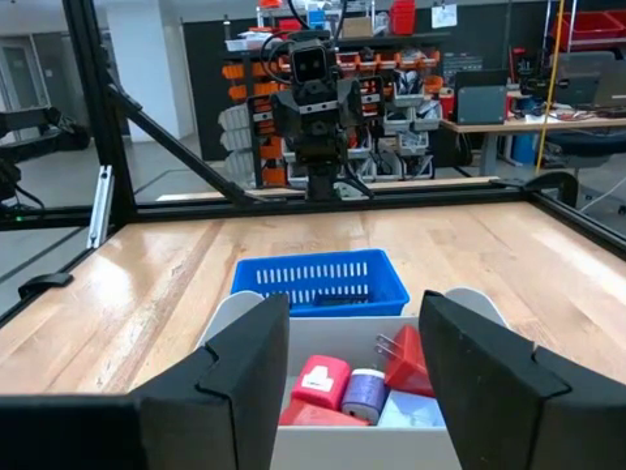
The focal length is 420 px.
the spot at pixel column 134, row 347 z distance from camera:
39.4 centimeters
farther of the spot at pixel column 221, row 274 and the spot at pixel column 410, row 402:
The spot at pixel column 221, row 274
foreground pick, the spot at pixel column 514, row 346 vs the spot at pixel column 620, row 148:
The spot at pixel column 514, row 346
